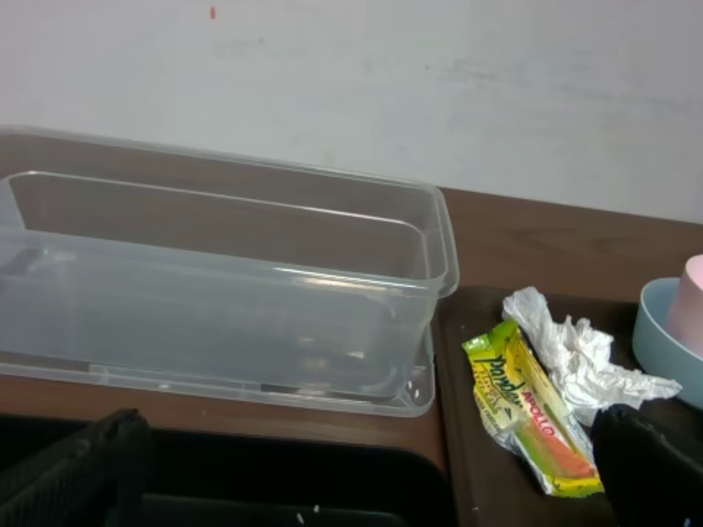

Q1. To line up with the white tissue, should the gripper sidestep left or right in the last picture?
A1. right

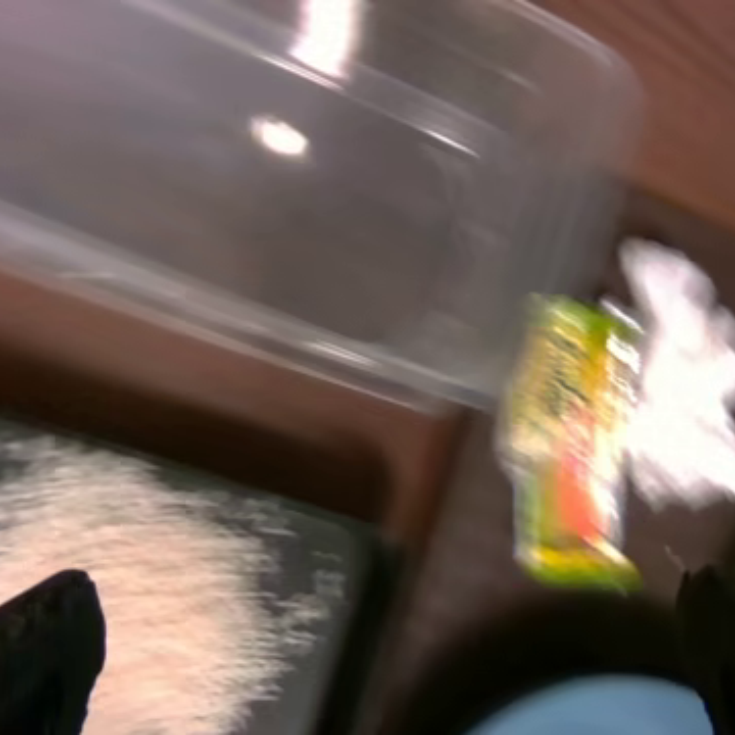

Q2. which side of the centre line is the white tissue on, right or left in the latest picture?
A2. right

